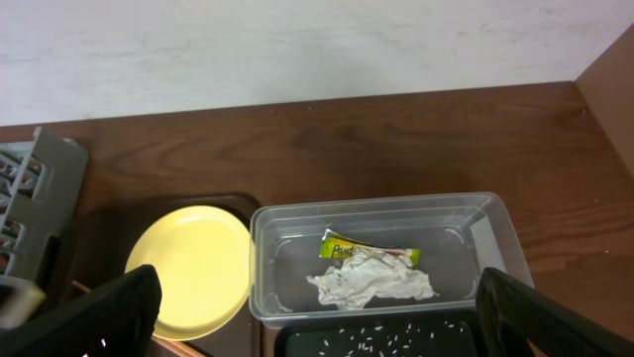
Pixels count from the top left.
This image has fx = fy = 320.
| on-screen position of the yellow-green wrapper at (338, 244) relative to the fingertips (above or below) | above |
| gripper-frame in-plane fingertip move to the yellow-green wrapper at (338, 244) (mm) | right 33, down 211 |
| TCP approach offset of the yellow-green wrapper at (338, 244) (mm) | 313 |
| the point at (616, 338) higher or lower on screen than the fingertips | lower |
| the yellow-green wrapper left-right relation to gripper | right |
